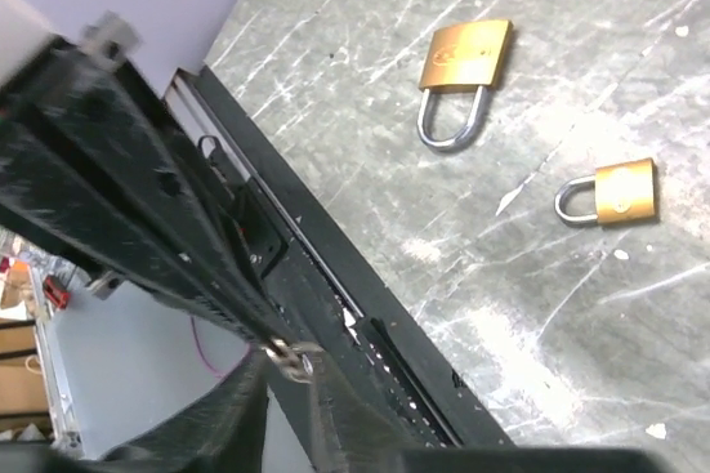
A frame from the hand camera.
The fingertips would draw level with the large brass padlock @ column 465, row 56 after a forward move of 0.322 m.
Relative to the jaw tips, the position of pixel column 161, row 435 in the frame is lower.
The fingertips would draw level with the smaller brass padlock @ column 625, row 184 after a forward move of 0.171 m.
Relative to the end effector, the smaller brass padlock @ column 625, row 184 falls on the right.
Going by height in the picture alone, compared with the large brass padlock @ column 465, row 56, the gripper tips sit lower.
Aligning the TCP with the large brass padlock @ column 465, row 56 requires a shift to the right.
